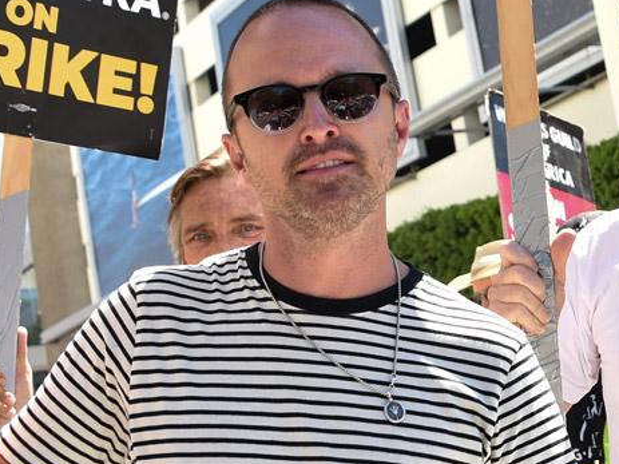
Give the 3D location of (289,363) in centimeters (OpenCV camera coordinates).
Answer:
(-3, 18, 201)

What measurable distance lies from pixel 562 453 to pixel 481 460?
169 millimetres

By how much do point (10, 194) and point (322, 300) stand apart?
6.07ft

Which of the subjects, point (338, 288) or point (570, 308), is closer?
point (338, 288)

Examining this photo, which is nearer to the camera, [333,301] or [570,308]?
[333,301]

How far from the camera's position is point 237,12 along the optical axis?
26228mm

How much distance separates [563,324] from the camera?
3078 mm

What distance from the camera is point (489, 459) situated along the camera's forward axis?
206 cm

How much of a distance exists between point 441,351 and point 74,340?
0.53 m

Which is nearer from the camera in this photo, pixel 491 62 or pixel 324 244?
pixel 324 244

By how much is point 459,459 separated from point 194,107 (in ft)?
92.6

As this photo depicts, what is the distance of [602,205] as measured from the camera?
49.9ft

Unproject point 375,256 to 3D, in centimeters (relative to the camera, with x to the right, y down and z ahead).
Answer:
(10, 4, 214)

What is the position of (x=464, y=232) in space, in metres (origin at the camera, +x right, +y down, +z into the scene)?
(1.99, 0.00, 18.38)

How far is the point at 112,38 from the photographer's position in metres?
3.80

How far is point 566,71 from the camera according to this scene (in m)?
17.9

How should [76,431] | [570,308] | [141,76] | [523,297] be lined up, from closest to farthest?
[76,431] < [523,297] < [570,308] < [141,76]

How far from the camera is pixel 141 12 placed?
3820 millimetres

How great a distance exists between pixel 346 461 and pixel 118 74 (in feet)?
6.78

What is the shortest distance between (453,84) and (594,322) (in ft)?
60.5

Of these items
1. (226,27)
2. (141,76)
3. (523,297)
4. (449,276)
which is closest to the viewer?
(523,297)

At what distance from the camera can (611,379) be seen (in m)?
2.93

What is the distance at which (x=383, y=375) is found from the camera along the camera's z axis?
2023 millimetres
